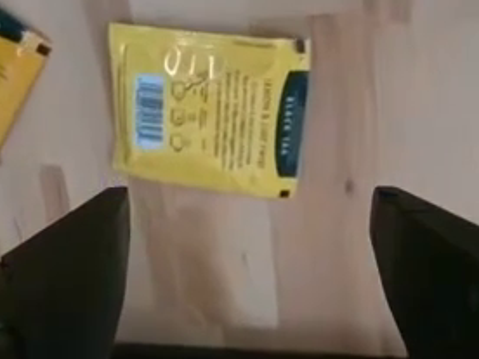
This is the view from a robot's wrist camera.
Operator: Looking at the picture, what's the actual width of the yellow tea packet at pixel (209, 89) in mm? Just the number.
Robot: 74
